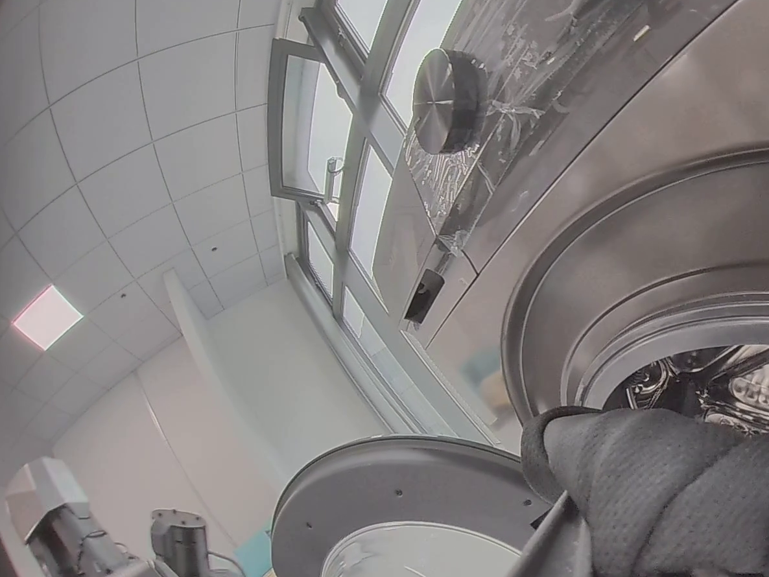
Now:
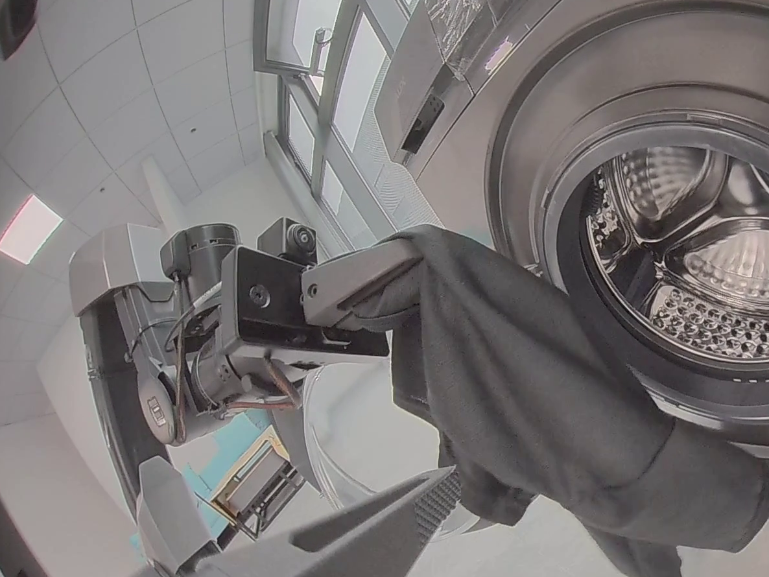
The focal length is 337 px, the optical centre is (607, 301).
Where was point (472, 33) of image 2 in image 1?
[464, 200]
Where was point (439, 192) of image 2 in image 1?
[451, 364]
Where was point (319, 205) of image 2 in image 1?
[341, 327]
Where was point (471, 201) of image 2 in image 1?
[488, 376]
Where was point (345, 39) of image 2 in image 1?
[355, 170]
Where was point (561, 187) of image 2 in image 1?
[601, 381]
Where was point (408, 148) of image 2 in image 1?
[412, 317]
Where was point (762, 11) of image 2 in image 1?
out of view
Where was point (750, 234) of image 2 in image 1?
out of view
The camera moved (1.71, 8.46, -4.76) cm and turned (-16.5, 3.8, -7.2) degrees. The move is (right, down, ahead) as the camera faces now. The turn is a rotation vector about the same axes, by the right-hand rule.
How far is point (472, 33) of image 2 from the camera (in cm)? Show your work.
Match in image 1: (464, 200)
Lens distortion: too large to triangulate
Estimated depth ≈ 20.8 cm
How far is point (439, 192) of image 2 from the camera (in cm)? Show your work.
Match in image 1: (451, 364)
Lens distortion: too large to triangulate
Estimated depth ≈ 38.3 cm
